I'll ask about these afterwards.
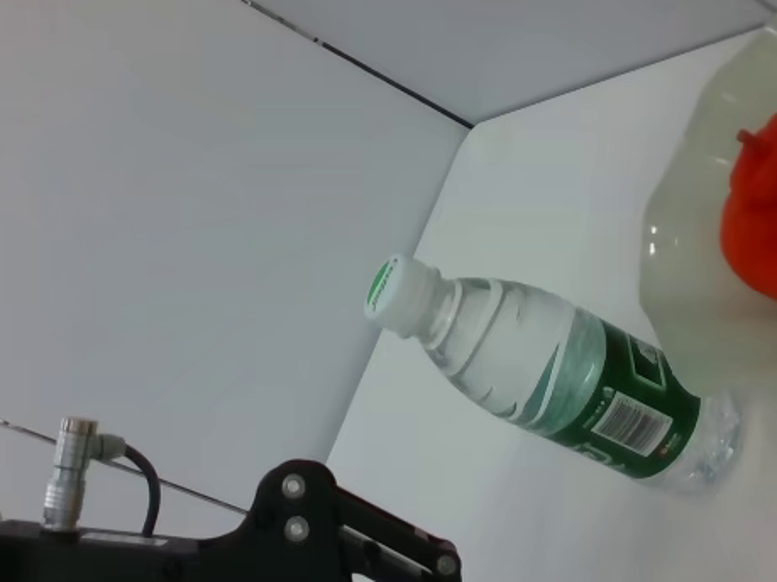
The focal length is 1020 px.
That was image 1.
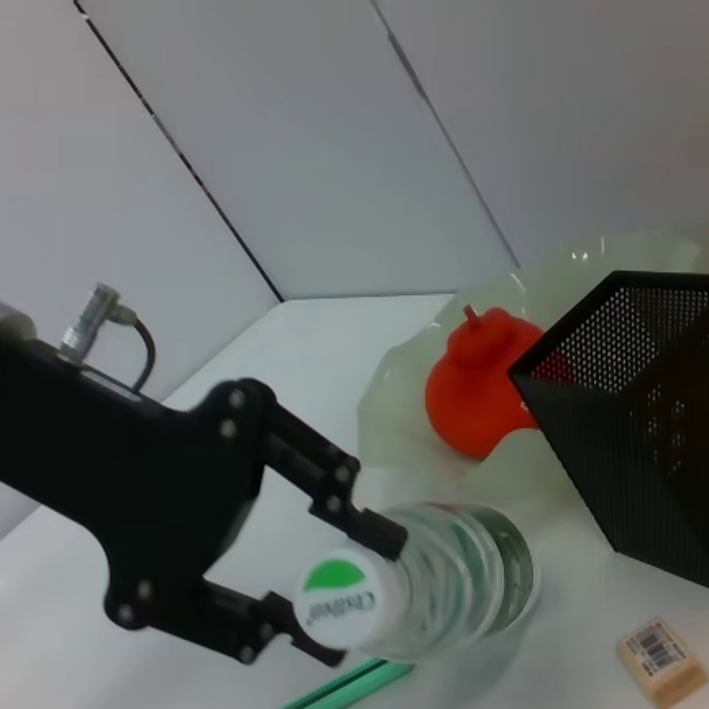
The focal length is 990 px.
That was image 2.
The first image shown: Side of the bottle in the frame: right.
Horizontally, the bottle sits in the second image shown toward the right.
